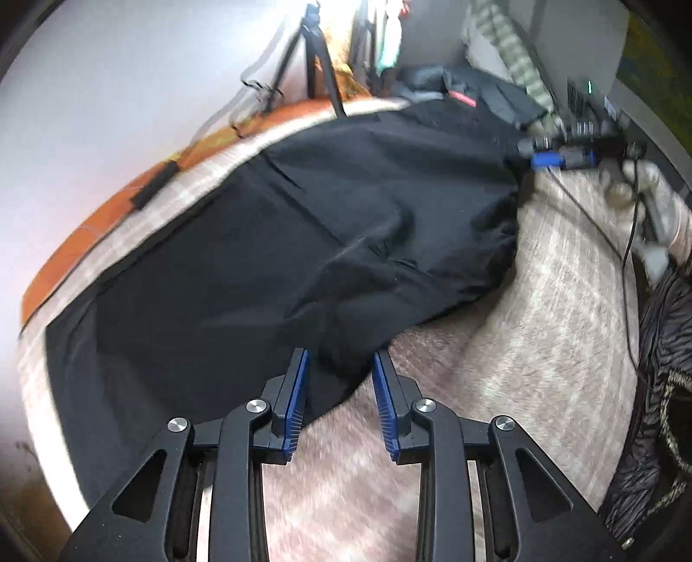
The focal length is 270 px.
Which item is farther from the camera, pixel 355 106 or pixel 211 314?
pixel 355 106

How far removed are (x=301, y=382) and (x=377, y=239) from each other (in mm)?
108

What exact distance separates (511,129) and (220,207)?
1.308 feet

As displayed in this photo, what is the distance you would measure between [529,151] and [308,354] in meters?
0.315

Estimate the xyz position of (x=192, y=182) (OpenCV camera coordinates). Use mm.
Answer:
(-161, -115, 233)

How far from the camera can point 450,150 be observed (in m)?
0.215

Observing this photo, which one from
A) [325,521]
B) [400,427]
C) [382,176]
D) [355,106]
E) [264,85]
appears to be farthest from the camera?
[355,106]

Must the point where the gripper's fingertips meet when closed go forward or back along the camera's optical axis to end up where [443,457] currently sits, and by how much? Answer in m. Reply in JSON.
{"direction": "back", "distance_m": 0.075}

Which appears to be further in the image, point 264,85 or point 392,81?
point 392,81

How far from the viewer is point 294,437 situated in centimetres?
7.4

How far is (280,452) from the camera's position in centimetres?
6.4

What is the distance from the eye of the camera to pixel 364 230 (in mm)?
183

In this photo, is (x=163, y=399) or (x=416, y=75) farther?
(x=416, y=75)

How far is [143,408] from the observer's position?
0.114 metres

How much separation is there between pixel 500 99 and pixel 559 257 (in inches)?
13.33

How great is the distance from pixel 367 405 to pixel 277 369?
5.2 cm

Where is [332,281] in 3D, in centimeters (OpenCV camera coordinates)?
(-0.7, -0.6, 15.4)

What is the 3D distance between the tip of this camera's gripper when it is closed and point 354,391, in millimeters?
21

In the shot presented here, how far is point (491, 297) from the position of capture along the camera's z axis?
17.8 centimetres

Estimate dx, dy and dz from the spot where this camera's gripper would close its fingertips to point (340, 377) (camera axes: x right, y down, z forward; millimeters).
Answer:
(-2, 10, 4)

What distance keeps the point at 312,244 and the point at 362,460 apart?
0.139m

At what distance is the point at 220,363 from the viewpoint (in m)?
0.136

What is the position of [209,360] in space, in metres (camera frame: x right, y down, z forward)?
(-0.078, 0.040, 0.137)

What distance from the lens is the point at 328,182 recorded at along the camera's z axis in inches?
8.57

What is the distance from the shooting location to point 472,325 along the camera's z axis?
16.5 centimetres

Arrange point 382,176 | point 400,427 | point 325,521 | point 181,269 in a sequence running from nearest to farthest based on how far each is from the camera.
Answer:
point 400,427
point 325,521
point 181,269
point 382,176

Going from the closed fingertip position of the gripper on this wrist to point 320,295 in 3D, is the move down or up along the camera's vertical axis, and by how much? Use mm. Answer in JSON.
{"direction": "up", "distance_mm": 32}
